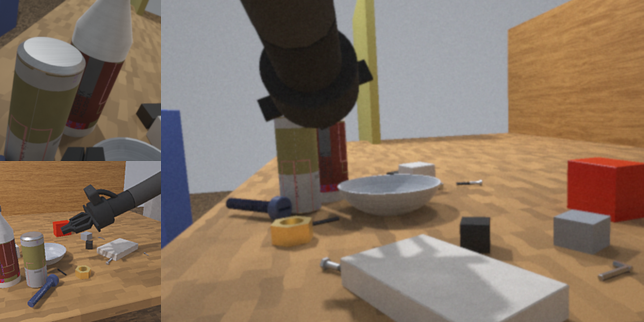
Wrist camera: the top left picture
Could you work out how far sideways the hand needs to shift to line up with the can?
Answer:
left 3.7 cm
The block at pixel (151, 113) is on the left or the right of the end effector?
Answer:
right
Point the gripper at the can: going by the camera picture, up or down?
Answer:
up
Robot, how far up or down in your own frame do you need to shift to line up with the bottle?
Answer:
up 4.5 cm
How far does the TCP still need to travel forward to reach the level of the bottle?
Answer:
11.3 cm
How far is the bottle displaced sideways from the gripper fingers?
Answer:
right 0.7 cm
